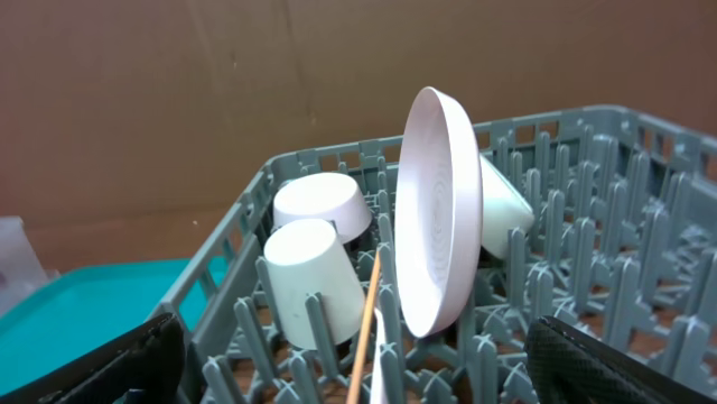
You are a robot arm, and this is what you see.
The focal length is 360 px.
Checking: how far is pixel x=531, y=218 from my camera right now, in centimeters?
Approx. 32.0cm

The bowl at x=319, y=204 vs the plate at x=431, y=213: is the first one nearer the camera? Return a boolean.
False

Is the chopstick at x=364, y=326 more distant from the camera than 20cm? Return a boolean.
True

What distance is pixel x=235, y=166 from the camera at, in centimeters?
Approx. 64.3cm

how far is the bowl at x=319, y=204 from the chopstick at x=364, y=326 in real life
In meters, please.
Approx. 0.147m

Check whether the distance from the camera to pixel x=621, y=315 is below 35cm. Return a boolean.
True

